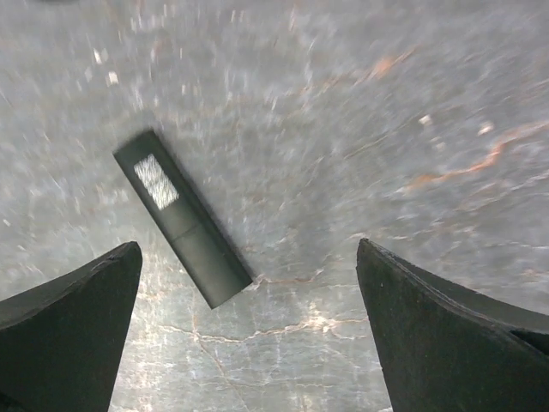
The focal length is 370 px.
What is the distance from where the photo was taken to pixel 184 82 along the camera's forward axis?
31.5 cm

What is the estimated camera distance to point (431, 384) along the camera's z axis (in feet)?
0.304

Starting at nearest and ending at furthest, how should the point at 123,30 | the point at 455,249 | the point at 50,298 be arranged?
1. the point at 50,298
2. the point at 455,249
3. the point at 123,30

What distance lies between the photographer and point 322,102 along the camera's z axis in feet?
1.024

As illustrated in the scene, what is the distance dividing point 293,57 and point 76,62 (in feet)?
0.631

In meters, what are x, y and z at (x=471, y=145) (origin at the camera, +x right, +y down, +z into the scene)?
(0.158, -0.049, 0.307)

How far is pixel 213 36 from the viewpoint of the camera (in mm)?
319

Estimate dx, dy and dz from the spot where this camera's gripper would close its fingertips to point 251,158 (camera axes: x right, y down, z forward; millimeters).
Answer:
(-8, -57, 159)

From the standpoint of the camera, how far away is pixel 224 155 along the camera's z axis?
1.013ft

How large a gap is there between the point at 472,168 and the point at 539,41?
12.0 cm

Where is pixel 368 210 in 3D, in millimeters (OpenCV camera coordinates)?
(75, 4, 303)

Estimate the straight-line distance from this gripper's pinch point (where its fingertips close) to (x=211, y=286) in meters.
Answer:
0.155

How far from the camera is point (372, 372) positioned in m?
0.292

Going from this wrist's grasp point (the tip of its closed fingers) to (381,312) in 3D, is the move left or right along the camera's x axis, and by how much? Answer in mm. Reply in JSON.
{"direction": "right", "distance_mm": 46}

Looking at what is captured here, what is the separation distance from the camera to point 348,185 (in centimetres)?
30.5

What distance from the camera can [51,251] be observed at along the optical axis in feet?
0.993

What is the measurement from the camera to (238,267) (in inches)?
11.56

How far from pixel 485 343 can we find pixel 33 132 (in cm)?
36.1

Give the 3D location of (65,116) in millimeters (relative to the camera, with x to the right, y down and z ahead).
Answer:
(-184, -79, 314)

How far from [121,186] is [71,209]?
0.156 feet

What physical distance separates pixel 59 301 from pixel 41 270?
263mm

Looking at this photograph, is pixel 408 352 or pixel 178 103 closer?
pixel 408 352

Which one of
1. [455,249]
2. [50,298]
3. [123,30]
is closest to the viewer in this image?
[50,298]

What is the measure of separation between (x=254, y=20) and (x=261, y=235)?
18.6cm

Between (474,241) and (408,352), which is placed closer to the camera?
(408,352)

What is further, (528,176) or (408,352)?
(528,176)

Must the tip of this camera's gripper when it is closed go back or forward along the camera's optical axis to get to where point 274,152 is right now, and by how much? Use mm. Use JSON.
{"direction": "forward", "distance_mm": 160}
